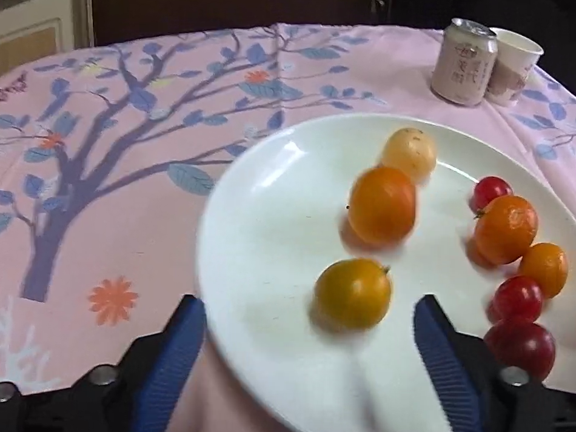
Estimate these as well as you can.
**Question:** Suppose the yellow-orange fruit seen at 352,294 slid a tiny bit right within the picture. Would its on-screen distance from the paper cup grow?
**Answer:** no

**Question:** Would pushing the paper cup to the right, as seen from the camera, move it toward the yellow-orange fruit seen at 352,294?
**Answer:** no

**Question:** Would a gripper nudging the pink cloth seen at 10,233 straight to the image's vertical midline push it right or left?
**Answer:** right

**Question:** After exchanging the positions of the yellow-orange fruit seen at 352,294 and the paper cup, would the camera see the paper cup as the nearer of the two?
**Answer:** yes

